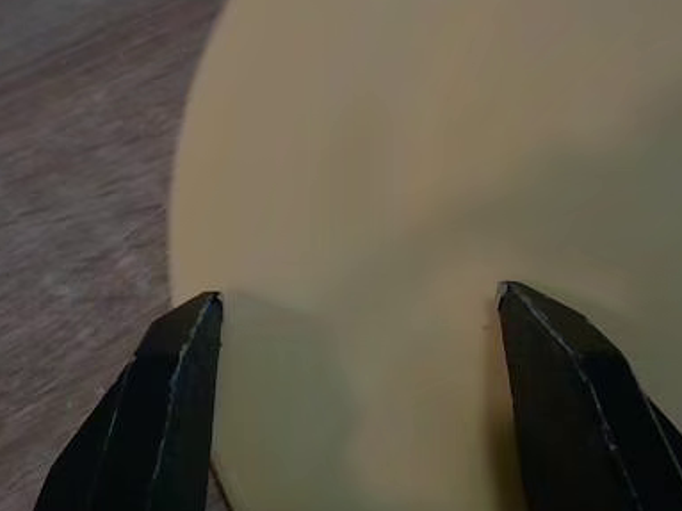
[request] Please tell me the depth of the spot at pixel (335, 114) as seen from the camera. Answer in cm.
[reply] 11.9 centimeters, roughly.
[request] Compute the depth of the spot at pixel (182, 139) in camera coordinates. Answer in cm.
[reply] Looks like 11.6 centimeters.
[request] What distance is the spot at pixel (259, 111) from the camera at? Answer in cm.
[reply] About 11.8 centimeters.
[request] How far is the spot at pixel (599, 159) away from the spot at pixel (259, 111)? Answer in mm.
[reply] That's roughly 55 millimeters.
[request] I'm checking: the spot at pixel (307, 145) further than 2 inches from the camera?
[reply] yes
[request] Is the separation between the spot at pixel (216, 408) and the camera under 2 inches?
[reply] no
